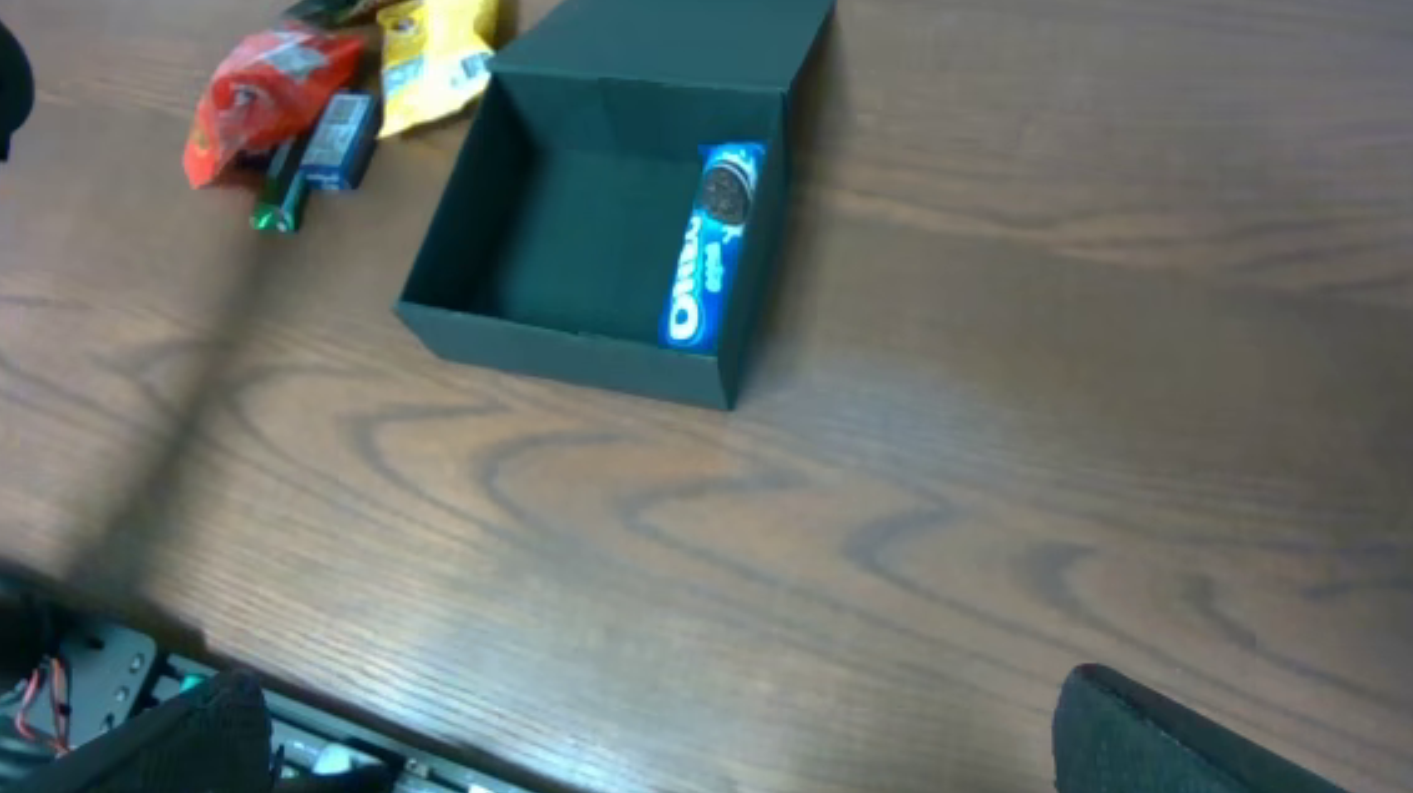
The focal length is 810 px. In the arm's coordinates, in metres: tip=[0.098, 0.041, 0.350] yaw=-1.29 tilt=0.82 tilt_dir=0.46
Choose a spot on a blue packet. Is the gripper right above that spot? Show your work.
Blue packet: at (721, 205)
Going straight down, the gripper lands at: (782, 752)
Gap right in the image ≈ -0.019 m
Gap up in the image ≈ 0.314 m
Image right, in the arm's axes = (cos(yaw), sin(yaw)) = (cos(-1.29), sin(-1.29)) = (0.277, -0.961)
Image up, in the arm's axes = (-sin(yaw), cos(yaw)) = (0.961, 0.277)
Move = gap right · image right + gap up · image up = -0.019 · (0.277, -0.961) + 0.314 · (0.961, 0.277) = (0.296, 0.105) m
Target = tip + move = (0.098, 0.041) + (0.296, 0.105) = (0.394, 0.146) m
Distance to move = √(0.296² + 0.105²) = 0.314 m
Lined up (within 0.02 m)? 0.314 ≥ 0.02, so no
